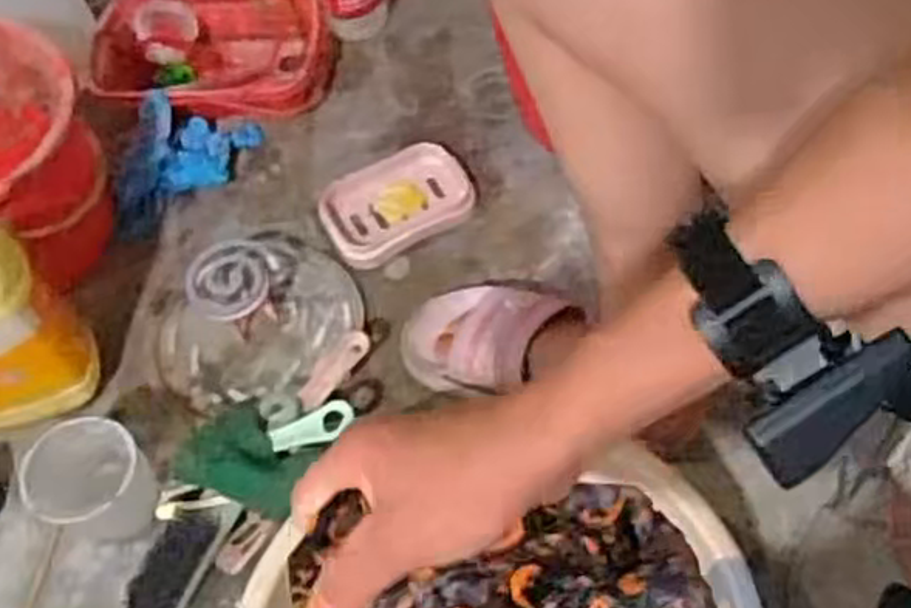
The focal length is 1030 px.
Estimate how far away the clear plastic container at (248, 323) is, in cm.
83.8
